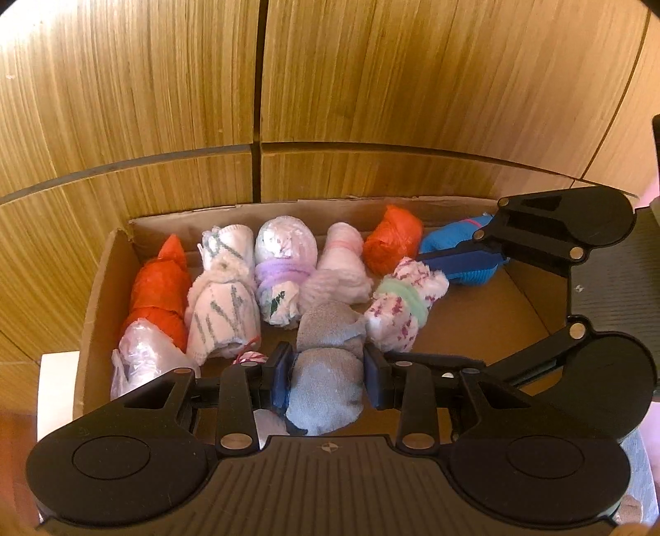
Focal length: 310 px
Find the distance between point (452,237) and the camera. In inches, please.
Approximately 7.8in
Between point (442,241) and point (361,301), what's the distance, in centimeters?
Approximately 6.8cm
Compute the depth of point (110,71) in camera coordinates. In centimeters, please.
Approximately 9.8cm
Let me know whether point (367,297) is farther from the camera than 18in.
No
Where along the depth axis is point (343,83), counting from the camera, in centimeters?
Approximately 14.4cm
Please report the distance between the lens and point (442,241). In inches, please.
Approximately 7.7in
